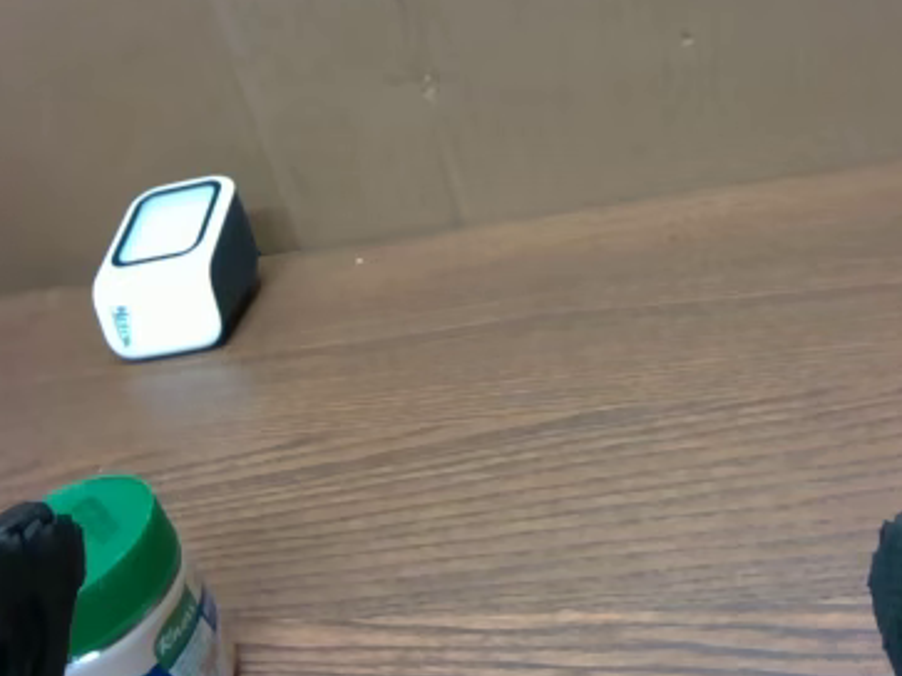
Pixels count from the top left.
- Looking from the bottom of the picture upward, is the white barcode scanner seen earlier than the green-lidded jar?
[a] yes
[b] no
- b
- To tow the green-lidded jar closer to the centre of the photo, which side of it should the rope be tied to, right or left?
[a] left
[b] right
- b
